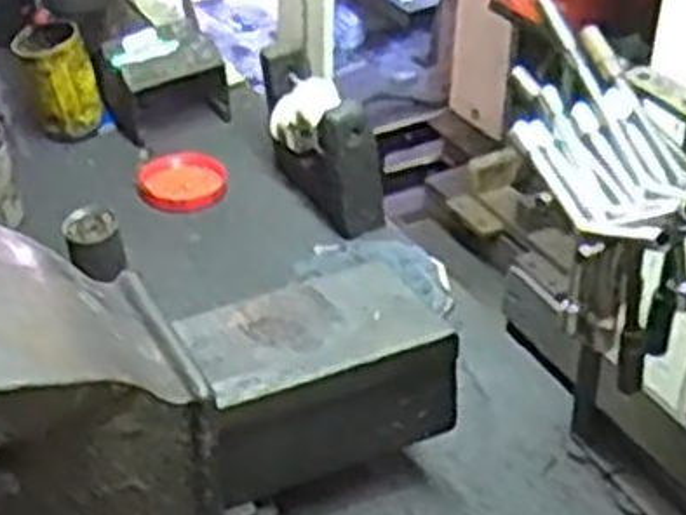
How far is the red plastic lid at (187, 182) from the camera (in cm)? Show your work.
Endpoints: (135, 182), (228, 182)
Actual size ≈ 9.8 cm
Size in pixels = 228 - 135 = 93 px
Focal length ≈ 1200 px
Distance from the camera = focal length · actual size / size in pixels = 1200 · 9.8 / 93 = 126.5 cm
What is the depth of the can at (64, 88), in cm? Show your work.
Endpoints: (39, 22), (83, 139)
Actual size ≈ 14.0 cm
Size in pixels = √((83 - 39)² + (139 - 22)²) = 125 px
Distance from the camera = focal length · actual size / size in pixels = 1200 · 14.0 / 125 = 134.4 cm
